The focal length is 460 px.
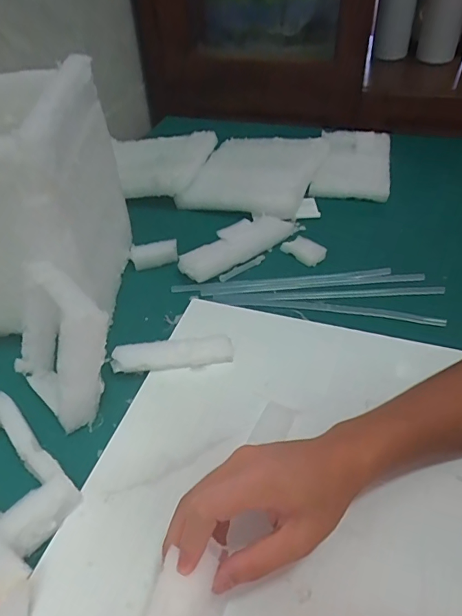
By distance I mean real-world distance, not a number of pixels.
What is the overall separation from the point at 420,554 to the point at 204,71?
0.96 meters

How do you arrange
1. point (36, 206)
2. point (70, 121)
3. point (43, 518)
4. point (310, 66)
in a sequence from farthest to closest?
1. point (310, 66)
2. point (70, 121)
3. point (36, 206)
4. point (43, 518)

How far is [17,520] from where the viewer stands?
33.3 centimetres

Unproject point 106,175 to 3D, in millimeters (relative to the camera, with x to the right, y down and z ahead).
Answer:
(-151, -161, 556)

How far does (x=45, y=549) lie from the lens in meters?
0.35

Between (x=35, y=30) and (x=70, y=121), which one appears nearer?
(x=70, y=121)

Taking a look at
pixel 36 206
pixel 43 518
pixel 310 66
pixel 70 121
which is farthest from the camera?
pixel 310 66

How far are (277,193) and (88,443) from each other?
42.5 centimetres

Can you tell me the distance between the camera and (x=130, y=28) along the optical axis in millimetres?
906

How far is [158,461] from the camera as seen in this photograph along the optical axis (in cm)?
39.2

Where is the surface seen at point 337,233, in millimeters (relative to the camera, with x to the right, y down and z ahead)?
(164, -115, 704)

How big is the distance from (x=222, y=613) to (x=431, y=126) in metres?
0.85

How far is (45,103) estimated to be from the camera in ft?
1.28

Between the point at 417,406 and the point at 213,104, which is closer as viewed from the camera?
the point at 417,406

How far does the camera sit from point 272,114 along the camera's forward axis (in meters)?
0.98

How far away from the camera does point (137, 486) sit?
1.239ft

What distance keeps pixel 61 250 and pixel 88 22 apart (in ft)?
1.72

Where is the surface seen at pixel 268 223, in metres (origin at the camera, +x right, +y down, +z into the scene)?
(0.052, -0.117, 0.635)

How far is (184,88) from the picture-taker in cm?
91.7

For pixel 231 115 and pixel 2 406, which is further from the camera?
pixel 231 115

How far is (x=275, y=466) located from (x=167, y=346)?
213mm

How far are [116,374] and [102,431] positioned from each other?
5.8 centimetres

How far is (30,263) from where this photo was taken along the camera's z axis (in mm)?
410
